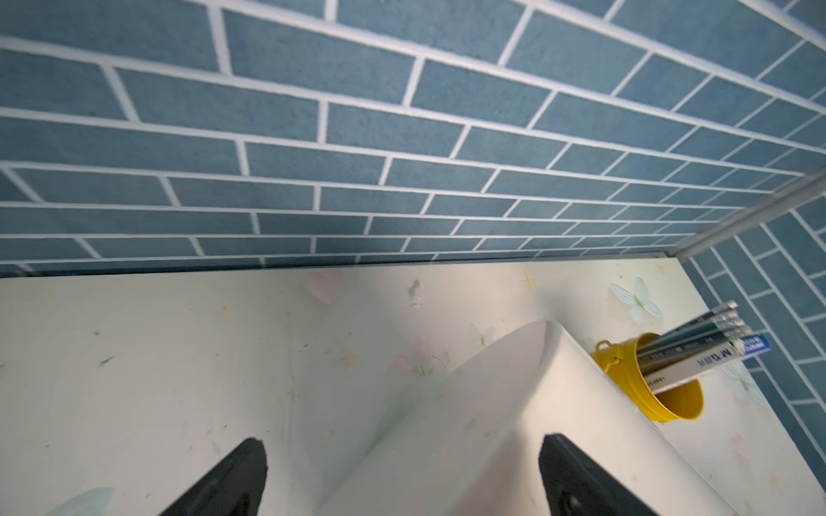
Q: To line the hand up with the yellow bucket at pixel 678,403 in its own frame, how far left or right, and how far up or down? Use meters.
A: 0.337 meters right, then 0.201 meters down
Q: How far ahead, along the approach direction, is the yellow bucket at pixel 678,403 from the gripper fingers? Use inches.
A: 7.4 inches
